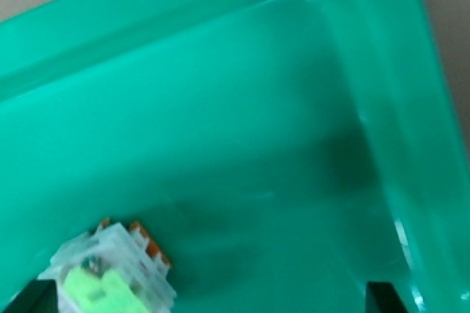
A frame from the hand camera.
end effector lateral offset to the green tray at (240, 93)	Right: 8 millimeters.
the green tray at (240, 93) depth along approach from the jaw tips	19 millimeters.
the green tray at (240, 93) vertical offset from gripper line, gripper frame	Up: 62 millimeters.
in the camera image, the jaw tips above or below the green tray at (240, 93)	Below.
